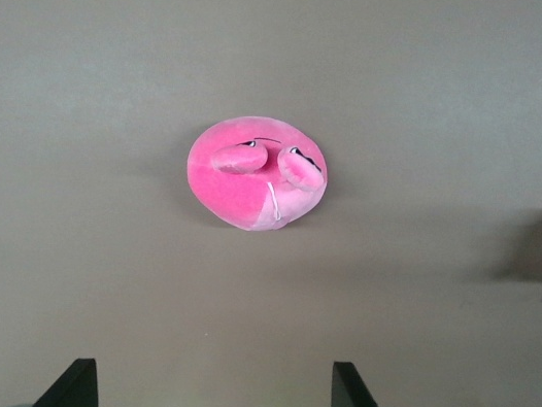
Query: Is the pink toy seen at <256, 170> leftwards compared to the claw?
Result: Nope.
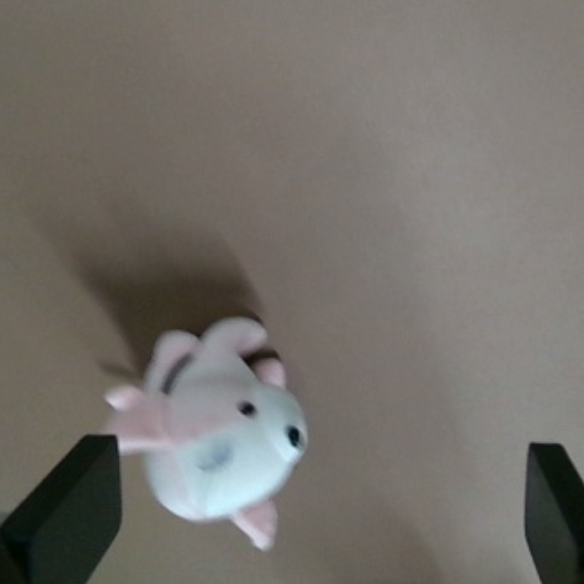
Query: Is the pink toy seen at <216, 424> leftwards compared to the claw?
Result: Yep.
